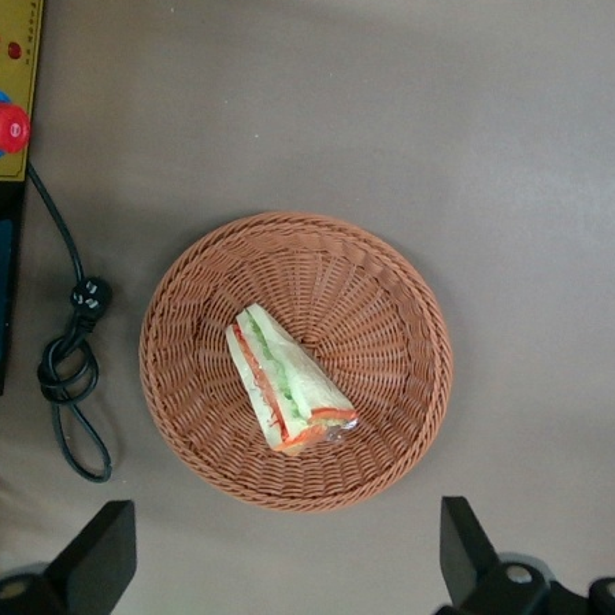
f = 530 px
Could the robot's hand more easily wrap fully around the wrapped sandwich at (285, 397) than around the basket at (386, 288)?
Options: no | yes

yes

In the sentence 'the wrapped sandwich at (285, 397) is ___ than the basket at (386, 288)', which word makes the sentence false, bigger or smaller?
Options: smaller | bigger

bigger

